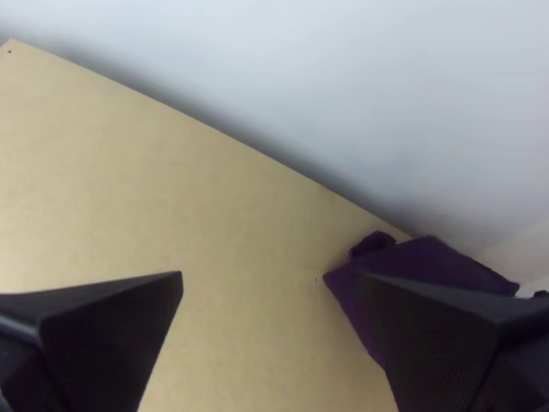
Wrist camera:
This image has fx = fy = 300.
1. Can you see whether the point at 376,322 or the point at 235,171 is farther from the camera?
point at 235,171
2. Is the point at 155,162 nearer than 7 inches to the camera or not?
Nope.
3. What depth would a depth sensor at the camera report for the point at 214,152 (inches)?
16.0
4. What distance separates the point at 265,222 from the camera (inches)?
16.2
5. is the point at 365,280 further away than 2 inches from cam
Yep.
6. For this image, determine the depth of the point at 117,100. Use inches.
13.5
